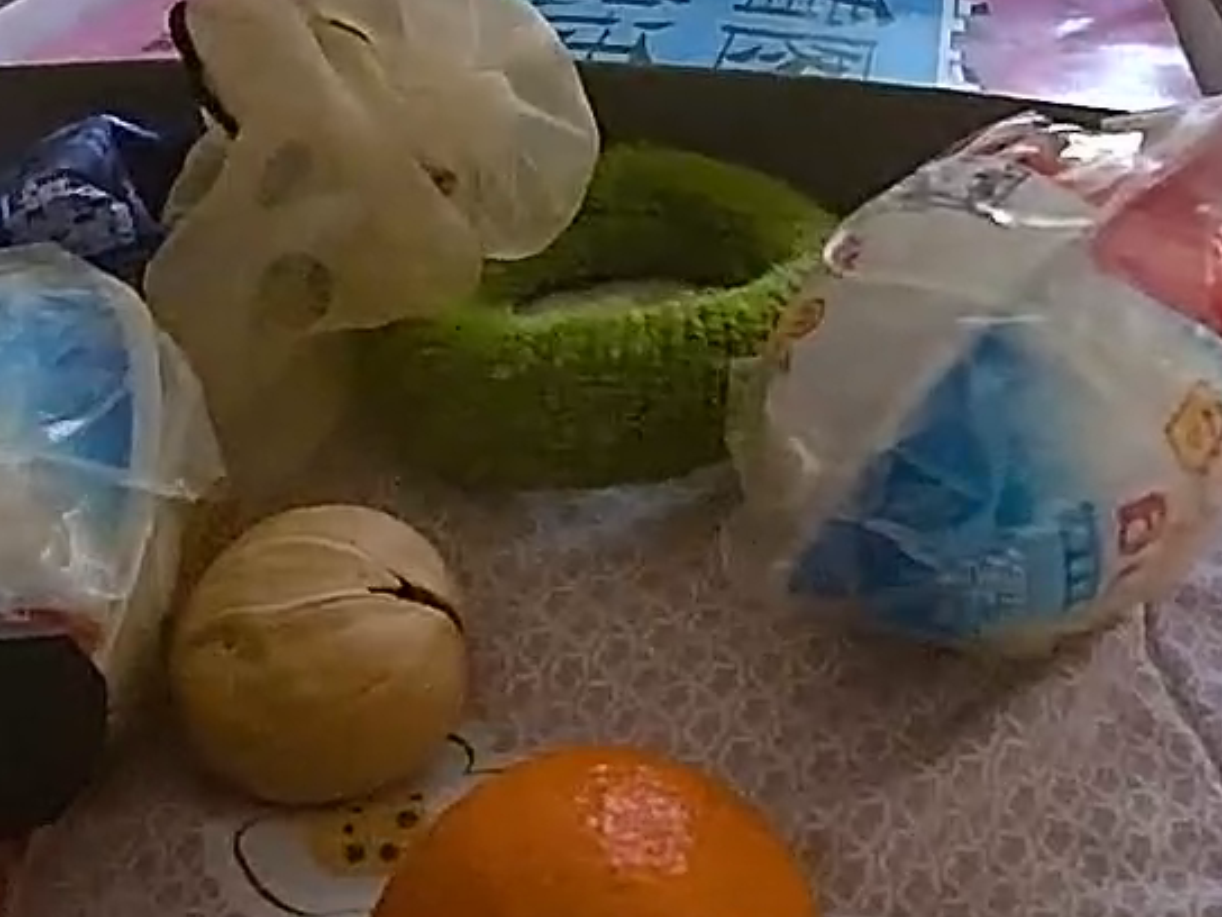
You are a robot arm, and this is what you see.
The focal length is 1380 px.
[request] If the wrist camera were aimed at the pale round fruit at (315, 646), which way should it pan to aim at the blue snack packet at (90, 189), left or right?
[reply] Left
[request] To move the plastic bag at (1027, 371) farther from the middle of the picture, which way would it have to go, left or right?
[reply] Right
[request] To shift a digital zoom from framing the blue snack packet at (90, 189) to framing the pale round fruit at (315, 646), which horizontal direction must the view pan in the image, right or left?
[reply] Right
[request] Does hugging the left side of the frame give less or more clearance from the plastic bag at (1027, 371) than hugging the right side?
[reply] More
